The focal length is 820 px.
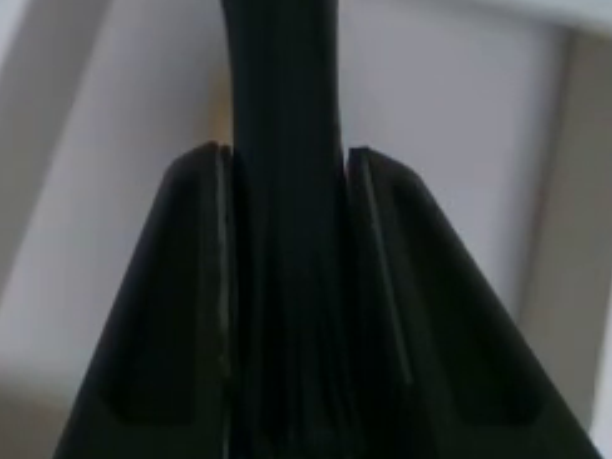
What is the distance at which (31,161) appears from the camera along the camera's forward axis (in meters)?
0.485

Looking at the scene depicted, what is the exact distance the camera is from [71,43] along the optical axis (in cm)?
49.5

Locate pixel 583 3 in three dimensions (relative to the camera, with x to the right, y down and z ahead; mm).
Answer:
(131, -108, 400)

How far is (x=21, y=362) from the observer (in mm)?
500

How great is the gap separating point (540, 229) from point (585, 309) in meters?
0.121

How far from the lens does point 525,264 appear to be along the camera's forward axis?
1.814ft

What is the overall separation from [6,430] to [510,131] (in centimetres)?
38.5

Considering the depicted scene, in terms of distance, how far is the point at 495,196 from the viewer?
22.16 inches

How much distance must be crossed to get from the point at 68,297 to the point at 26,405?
0.232 ft

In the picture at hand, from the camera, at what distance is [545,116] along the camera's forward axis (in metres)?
0.583

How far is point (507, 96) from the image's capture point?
22.91 inches

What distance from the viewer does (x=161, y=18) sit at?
21.70 inches

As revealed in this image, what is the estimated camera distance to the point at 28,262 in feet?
1.681

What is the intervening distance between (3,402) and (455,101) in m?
0.359

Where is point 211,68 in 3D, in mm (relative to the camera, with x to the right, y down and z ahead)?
(-65, -109, 550)

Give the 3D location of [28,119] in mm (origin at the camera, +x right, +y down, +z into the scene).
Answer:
(-160, -64, 458)
